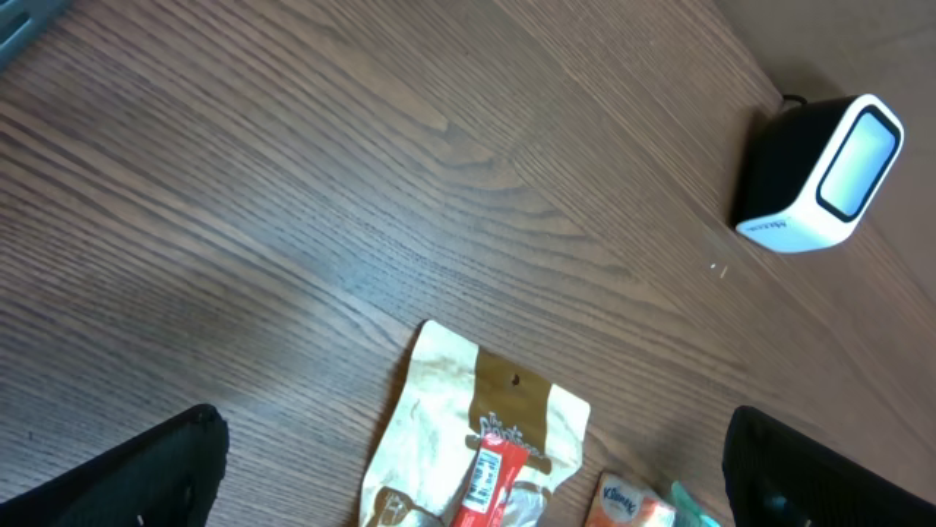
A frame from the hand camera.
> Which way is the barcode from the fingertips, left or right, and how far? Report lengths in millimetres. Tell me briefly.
6 mm to the right, more or less.
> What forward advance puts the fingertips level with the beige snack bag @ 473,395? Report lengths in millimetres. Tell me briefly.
151 mm.
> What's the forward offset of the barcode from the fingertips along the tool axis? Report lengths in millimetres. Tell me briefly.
I'd say 113 mm.
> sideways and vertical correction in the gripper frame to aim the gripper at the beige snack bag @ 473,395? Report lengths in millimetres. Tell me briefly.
You'd move 3 mm to the right and 125 mm down.
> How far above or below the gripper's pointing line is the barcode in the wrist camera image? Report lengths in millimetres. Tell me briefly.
Roughly 164 mm down.
